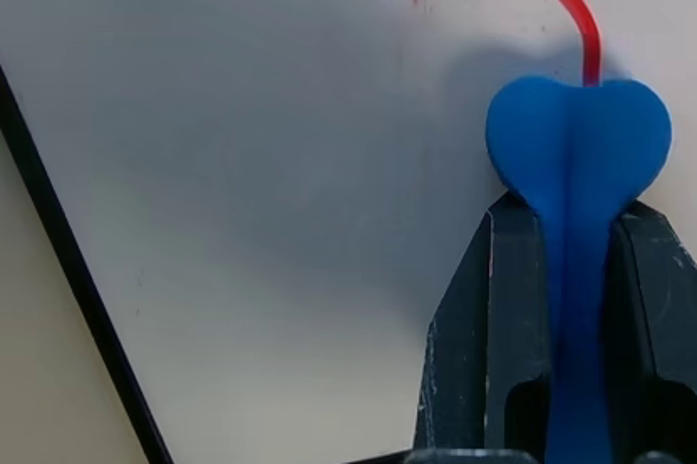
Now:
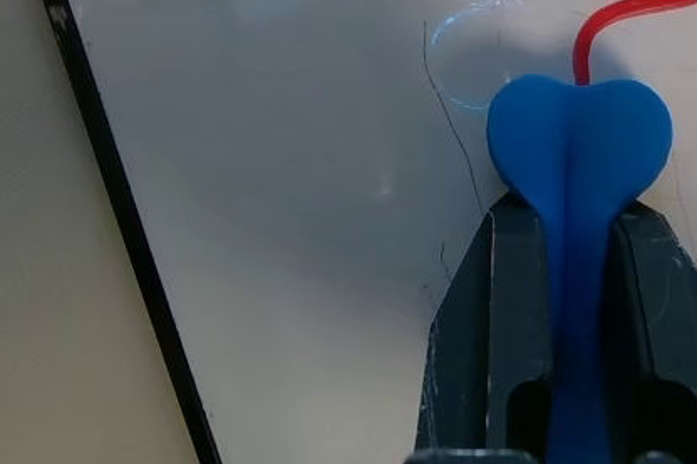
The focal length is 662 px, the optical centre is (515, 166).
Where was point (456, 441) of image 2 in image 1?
on the gripper
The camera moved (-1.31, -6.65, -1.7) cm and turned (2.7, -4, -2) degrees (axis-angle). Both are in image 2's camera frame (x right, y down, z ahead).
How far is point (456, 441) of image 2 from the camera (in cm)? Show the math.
Same point in image 1: it moves with the camera, so can't triangulate
Depth by eye ≈ 7.2 cm
